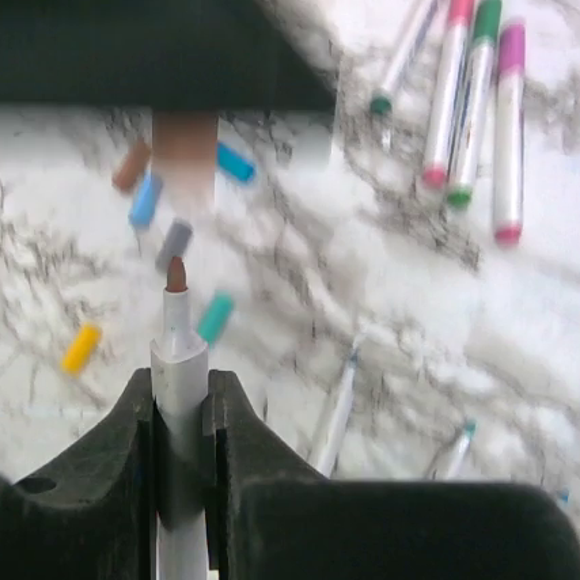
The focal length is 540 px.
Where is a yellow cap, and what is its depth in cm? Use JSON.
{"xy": [87, 338], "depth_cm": 32.6}
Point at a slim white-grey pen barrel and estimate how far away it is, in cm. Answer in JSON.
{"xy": [451, 65], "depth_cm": 29.3}
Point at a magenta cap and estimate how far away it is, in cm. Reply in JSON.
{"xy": [512, 40], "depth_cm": 28.9}
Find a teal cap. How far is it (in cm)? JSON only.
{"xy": [488, 15], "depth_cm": 29.4}
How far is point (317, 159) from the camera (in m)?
0.314
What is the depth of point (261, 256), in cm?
31.2
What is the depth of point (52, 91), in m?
0.082
